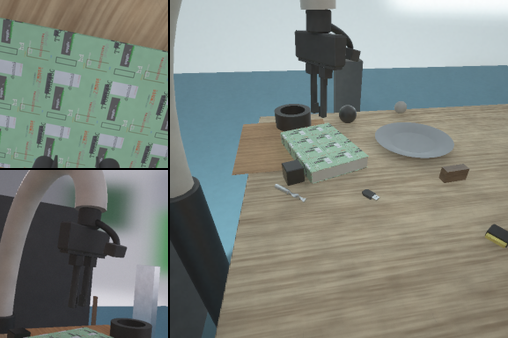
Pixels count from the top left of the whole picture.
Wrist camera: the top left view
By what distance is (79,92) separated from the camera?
0.636ft

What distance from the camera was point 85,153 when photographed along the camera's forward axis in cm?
21.0

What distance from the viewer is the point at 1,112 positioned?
0.655ft

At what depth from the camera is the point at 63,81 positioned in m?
0.192

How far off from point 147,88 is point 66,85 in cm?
7.4

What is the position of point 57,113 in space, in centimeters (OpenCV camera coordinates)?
(-2.5, 2.8, 20.0)

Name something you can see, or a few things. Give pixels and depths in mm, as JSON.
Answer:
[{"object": "book", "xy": [84, 99], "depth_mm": 196}]

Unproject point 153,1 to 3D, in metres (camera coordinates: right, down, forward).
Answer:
(0.066, -0.079, 0.203)

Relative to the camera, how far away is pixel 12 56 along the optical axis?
0.611 feet

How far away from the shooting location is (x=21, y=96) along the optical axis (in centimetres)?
19.6

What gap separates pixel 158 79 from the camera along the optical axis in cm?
19.0

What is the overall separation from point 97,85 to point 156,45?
7.5cm

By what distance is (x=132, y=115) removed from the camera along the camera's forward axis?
0.199m
